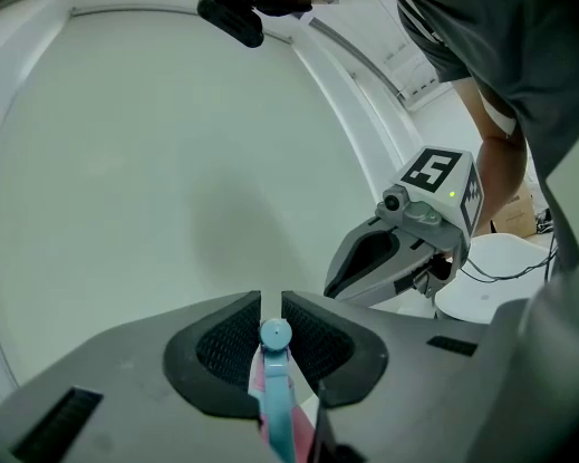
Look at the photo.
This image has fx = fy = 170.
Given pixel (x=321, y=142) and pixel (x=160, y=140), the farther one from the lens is pixel (x=321, y=142).
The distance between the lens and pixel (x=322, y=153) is 65 cm.
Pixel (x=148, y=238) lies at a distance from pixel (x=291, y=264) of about 36 cm.
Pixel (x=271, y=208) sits 46 cm from the camera.
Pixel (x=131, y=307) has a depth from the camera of 24 cm.
